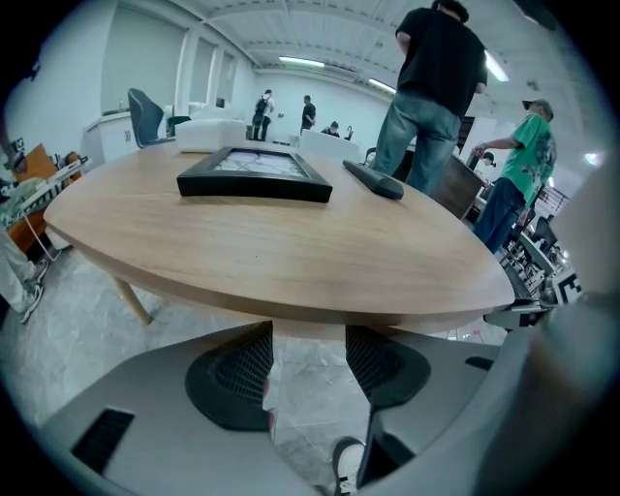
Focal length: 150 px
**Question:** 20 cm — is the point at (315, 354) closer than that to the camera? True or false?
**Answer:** false

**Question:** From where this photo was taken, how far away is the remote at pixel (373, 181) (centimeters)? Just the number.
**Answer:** 18.1

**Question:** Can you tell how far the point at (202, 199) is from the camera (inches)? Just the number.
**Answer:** 3.2

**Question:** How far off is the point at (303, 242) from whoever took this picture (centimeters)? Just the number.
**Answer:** 7.3

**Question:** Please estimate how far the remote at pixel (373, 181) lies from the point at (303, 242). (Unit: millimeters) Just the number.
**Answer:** 168

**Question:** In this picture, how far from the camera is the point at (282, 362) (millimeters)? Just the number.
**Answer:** 364

